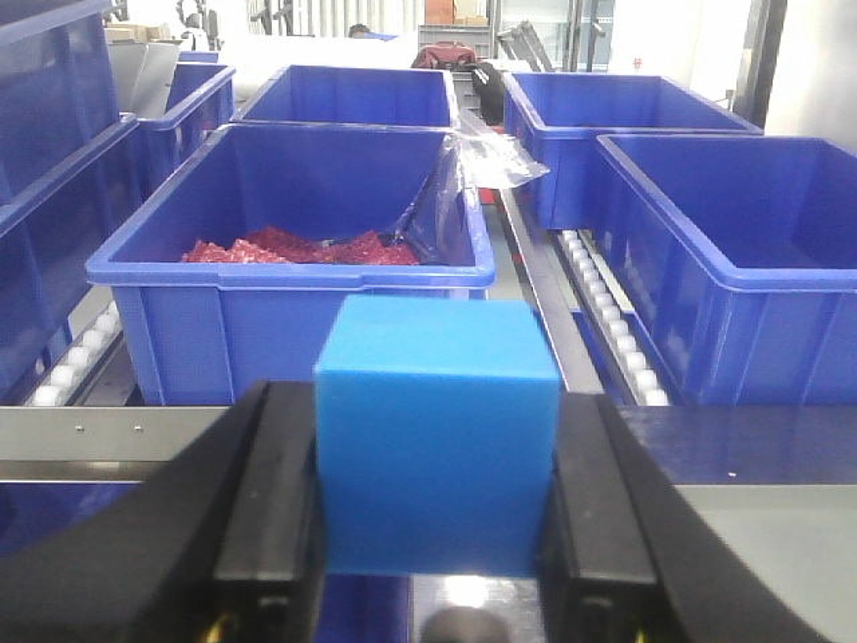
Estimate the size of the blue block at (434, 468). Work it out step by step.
Real span ≈ 4.5 cm
Opposite edges: (431, 574), (439, 299)
Apparent span = sqrt((439 - 431)^2 + (574 - 299)^2) = 275 px
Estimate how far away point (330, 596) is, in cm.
93.4
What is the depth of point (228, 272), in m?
0.563
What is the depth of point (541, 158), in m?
1.037
